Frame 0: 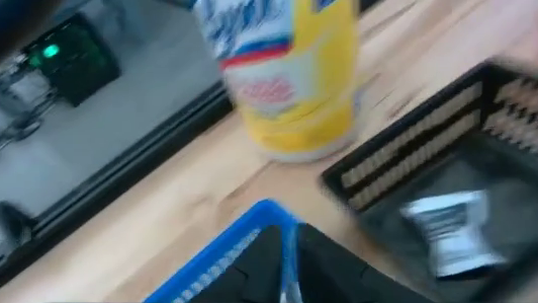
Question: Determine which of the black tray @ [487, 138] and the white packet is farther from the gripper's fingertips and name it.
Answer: the black tray

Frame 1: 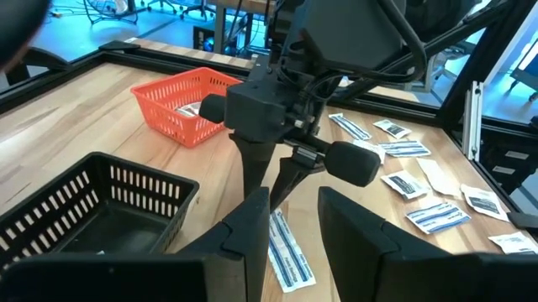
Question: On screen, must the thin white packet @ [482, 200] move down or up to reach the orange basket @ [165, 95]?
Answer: up

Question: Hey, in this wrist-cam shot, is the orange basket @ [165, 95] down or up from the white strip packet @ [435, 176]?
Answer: up

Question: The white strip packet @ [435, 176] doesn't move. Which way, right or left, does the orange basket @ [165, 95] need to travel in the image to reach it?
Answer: right

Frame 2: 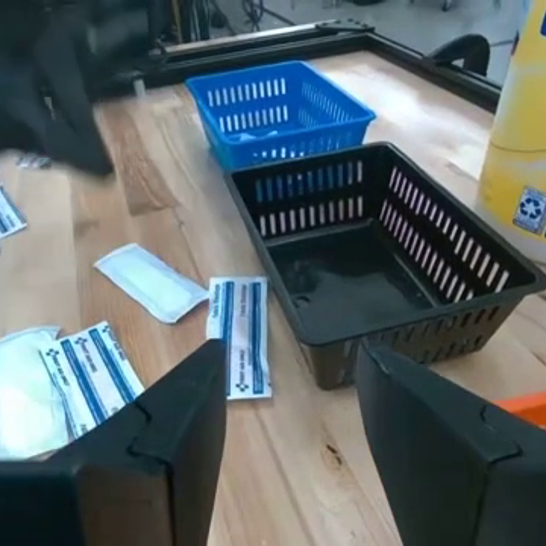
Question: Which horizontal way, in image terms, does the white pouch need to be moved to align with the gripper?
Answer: right

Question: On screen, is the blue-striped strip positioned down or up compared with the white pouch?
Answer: down

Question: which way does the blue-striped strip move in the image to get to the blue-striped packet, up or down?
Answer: up

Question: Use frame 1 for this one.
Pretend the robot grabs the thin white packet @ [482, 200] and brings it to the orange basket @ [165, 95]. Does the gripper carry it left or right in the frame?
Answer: left

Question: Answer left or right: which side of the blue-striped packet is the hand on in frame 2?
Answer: right

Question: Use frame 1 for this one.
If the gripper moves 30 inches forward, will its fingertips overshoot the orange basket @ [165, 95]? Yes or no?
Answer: yes

